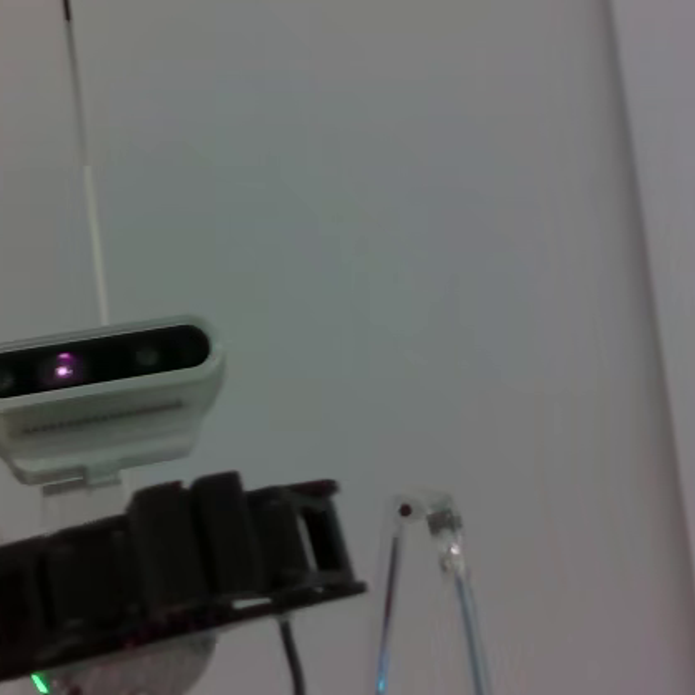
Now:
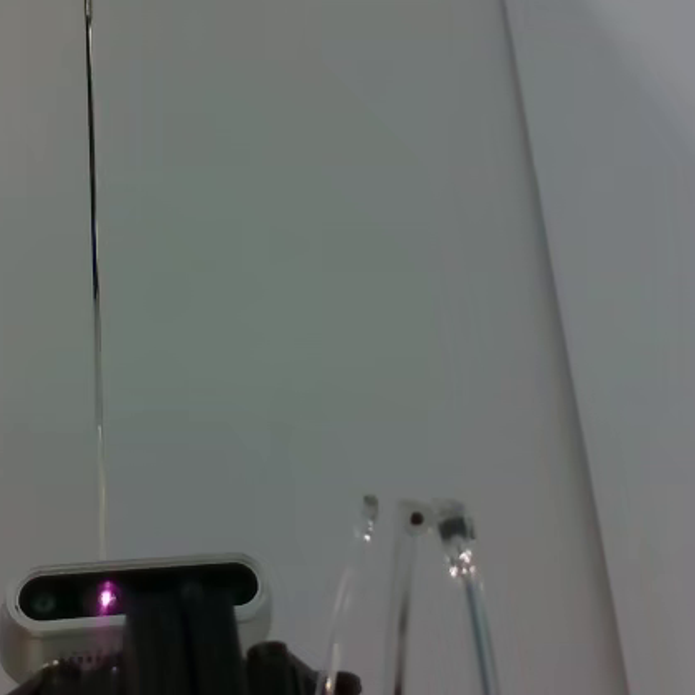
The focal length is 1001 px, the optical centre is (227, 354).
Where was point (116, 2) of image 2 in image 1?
out of view
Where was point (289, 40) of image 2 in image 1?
out of view
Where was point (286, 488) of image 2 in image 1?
[303, 225]
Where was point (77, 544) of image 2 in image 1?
[79, 299]
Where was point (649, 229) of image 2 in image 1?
out of view
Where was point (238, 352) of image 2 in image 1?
[243, 72]
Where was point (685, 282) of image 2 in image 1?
out of view
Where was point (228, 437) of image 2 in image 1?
[236, 171]
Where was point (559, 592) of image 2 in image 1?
[607, 317]
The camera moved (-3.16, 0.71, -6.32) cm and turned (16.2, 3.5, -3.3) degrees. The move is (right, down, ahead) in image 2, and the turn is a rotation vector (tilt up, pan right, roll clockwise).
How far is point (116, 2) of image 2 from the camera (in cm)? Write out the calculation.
In image 1: out of view, so can't triangulate
Depth by eye ≈ 78.2 cm
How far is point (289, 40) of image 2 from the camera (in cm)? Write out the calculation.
In image 1: out of view, so can't triangulate
Depth by eye ≈ 81.0 cm
